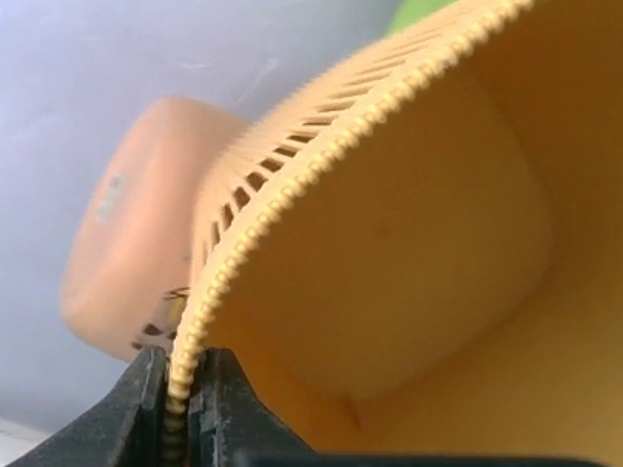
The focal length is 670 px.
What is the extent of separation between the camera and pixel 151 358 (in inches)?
4.96

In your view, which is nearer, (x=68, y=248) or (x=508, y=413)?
(x=508, y=413)

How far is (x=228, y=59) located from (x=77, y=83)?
152 mm

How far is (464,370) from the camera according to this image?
29.4 cm

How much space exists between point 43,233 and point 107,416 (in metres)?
0.678

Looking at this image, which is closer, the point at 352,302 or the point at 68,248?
the point at 352,302

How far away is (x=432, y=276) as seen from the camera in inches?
11.51

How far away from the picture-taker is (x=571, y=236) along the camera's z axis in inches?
11.52

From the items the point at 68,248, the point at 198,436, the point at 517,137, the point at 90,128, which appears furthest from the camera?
the point at 68,248

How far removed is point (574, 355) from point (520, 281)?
0.038 metres

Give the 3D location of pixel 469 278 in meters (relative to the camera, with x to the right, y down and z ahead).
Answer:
(0.066, 0.020, 0.296)

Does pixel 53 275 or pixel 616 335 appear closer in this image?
pixel 616 335

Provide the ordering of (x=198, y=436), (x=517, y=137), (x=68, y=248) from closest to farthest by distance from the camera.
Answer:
(x=198, y=436) < (x=517, y=137) < (x=68, y=248)

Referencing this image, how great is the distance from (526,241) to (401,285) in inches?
2.20

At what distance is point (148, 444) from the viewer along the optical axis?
9.5cm

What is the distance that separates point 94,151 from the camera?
0.687 m

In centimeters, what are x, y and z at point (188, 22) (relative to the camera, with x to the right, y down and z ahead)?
(-12.0, -20.3, 64.9)

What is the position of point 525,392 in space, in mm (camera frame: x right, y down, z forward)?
(85, 65, 279)

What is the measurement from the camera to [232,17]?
0.657m

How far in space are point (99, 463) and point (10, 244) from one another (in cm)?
71.1

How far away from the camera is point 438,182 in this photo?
0.281 m

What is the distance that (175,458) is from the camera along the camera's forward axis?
0.371ft

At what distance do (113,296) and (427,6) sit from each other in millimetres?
368
